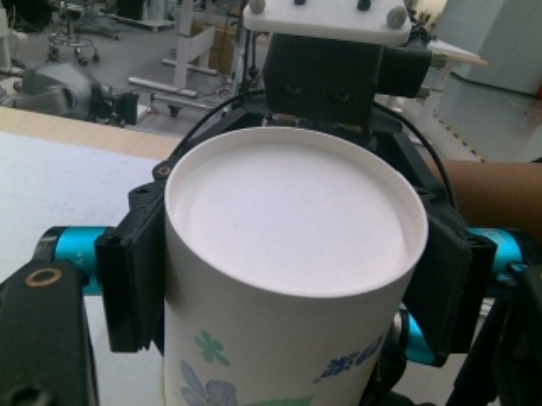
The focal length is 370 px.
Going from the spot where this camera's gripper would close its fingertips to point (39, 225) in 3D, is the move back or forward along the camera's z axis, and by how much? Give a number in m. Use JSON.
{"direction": "forward", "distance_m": 0.188}

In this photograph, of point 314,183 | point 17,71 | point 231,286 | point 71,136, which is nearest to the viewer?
point 231,286

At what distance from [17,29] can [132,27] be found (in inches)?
57.83

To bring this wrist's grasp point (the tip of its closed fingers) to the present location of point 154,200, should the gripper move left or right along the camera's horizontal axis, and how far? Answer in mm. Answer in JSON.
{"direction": "left", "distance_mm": 28}

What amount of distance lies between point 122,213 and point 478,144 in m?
3.218

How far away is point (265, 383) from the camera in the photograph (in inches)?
2.47

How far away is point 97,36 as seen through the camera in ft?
11.515

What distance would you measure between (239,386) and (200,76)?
10.366ft

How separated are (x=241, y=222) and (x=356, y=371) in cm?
3.5

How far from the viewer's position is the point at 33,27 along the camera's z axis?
9.770ft

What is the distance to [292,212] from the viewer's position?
0.068 m

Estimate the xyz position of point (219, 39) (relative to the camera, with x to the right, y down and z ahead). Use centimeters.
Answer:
(-42.2, -132.9, 296.0)

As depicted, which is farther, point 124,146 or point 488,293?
point 124,146

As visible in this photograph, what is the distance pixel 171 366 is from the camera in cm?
7.9

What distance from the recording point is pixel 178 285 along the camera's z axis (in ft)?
0.212

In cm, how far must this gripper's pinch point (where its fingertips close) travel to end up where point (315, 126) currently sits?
5.8

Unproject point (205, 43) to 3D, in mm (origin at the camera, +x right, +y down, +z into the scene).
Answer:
(-504, -1233, 2796)

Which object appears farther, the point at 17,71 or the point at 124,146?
the point at 17,71

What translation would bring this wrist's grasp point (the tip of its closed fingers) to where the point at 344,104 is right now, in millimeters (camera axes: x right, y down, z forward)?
(26, -44, 25)

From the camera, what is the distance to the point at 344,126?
0.150 metres

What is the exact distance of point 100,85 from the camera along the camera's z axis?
1.823 metres

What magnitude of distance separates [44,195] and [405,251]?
36.5 cm

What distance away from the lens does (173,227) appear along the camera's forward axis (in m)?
0.060

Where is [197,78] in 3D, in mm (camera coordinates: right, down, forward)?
(-596, -1004, 2926)

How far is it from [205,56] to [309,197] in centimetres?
323.7

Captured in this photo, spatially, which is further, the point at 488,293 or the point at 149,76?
the point at 149,76

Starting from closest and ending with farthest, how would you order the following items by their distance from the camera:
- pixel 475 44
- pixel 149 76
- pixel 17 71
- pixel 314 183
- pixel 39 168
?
pixel 314 183, pixel 39 168, pixel 17 71, pixel 149 76, pixel 475 44
